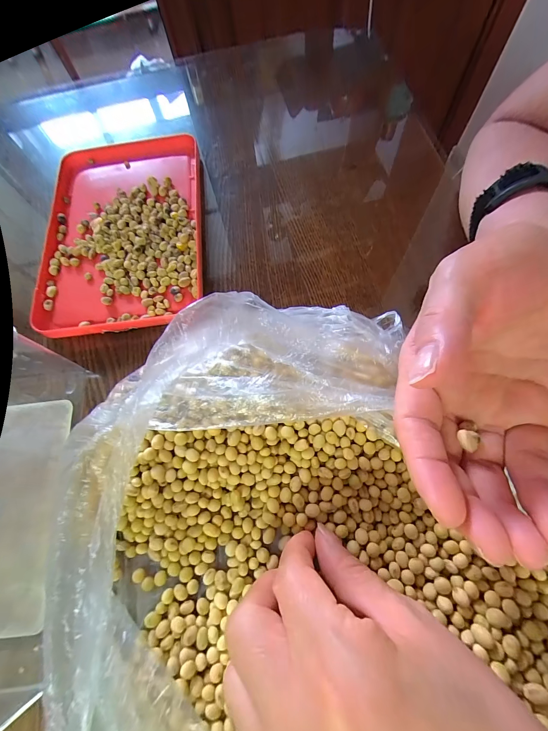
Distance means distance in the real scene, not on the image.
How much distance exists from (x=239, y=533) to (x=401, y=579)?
0.306 ft

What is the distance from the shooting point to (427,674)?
10.2 cm

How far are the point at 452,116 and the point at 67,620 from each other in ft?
4.96

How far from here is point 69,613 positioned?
12.9 cm

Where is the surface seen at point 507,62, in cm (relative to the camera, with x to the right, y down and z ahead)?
(71.2, -92.2, 92.8)

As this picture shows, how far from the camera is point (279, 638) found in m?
0.12

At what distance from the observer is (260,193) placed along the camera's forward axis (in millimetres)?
290

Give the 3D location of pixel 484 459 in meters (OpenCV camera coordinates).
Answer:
(0.096, 0.043, 0.139)

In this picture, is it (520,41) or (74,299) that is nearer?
(74,299)

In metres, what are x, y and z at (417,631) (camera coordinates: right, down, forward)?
(0.056, 0.104, 0.119)

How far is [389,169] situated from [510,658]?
160.1cm

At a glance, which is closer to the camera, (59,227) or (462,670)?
(462,670)

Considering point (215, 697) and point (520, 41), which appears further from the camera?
point (520, 41)

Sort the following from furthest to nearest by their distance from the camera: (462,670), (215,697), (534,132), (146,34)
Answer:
(146,34) → (534,132) → (215,697) → (462,670)

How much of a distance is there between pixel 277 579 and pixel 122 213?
306mm

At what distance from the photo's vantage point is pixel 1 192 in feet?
3.28

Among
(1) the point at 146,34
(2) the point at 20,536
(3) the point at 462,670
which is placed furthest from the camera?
(1) the point at 146,34

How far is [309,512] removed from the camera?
18.3 cm

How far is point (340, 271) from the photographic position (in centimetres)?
25.7

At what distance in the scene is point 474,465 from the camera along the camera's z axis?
0.14 meters

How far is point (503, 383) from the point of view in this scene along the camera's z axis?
0.15m

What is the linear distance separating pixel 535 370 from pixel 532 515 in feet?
0.22

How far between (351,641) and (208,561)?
104 mm
